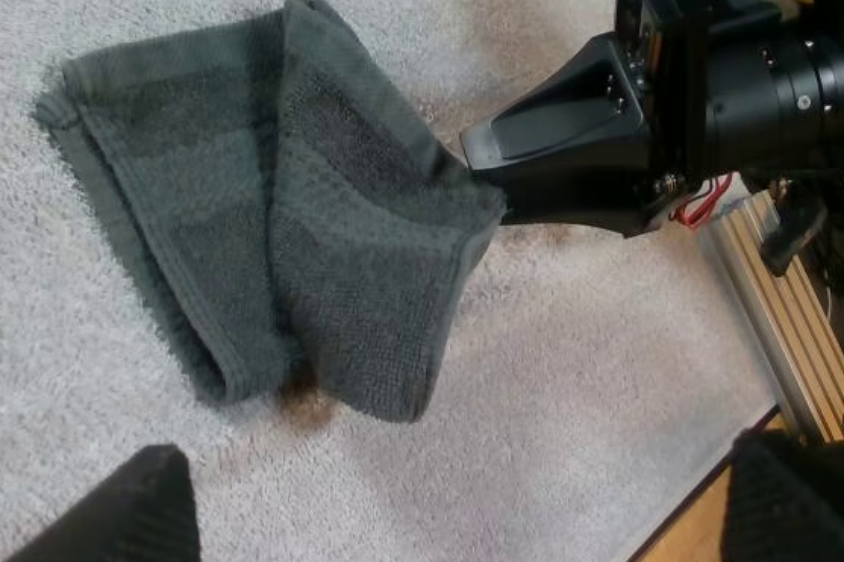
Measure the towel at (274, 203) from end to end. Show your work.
Physical size ≈ 17.0 cm
Opposite edges: (128, 42), (435, 379)
Size in pixels = √((435 - 128)² + (379 - 42)²) = 456 px
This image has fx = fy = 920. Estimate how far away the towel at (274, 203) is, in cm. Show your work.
Depth = focal length × physical size / size in pixels = 920 × 17.0 / 456 = 34.3 cm
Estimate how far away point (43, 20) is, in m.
0.328
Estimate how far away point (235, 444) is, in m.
0.325
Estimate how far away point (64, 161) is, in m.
0.316
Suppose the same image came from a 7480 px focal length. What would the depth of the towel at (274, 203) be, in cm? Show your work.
Depth = focal length × physical size / size in pixels = 7480 × 17.0 / 456 = 278.9 cm
